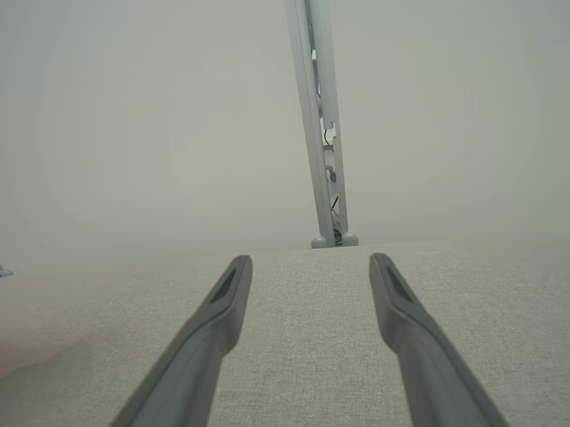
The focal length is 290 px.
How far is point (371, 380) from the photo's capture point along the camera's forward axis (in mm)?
201

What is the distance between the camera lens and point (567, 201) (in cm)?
57.8

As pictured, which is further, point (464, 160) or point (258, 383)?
point (464, 160)

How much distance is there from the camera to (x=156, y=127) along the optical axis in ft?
2.244

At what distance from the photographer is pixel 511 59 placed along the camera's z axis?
51.3 centimetres

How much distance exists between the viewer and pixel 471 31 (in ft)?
1.684

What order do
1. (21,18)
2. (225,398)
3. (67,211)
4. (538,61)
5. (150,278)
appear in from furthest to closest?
1. (67,211)
2. (21,18)
3. (538,61)
4. (150,278)
5. (225,398)

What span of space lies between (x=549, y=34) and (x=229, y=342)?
72.5cm

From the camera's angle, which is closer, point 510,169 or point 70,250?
point 510,169

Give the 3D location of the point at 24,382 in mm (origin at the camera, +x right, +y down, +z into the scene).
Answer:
(-239, 155, 263)

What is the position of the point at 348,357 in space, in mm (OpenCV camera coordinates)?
(51, 116, 223)

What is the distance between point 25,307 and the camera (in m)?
0.405

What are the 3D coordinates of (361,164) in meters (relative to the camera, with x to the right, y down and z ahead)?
(0.169, -0.109, 0.645)

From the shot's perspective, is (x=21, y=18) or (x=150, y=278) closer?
(x=150, y=278)

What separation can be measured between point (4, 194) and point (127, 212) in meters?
0.345

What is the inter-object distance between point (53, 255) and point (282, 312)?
0.875 meters

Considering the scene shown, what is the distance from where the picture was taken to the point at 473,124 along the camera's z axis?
1.860ft

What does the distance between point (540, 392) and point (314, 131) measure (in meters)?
0.564

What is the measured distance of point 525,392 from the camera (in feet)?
0.560

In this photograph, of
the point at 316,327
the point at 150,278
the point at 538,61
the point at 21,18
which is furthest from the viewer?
the point at 21,18

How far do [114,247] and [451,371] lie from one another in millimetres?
914

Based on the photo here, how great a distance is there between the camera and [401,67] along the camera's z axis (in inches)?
22.04

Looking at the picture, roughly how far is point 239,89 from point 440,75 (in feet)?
1.295
